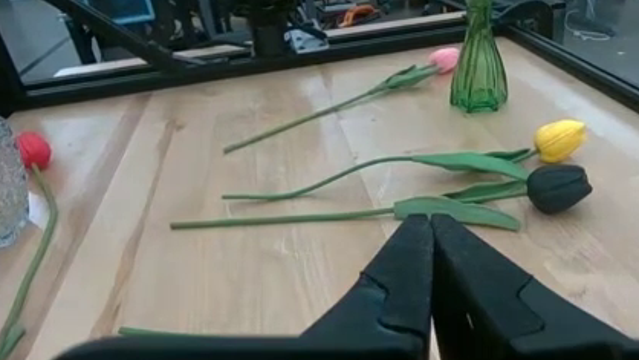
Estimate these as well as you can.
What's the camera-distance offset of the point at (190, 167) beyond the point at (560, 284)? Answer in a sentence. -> The range offset of the point at (190, 167) beyond the point at (560, 284) is 0.209 m.
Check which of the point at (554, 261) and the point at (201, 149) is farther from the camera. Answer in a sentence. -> Out of the point at (554, 261) and the point at (201, 149), the one further from the camera is the point at (201, 149).
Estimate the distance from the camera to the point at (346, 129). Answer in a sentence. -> The range from the camera to the point at (346, 129) is 0.535 m.
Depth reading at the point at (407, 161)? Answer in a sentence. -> The range from the camera to the point at (407, 161) is 0.458 m.
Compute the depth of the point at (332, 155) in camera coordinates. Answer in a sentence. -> Relative to the camera, the point at (332, 155) sits at a depth of 0.488 m.
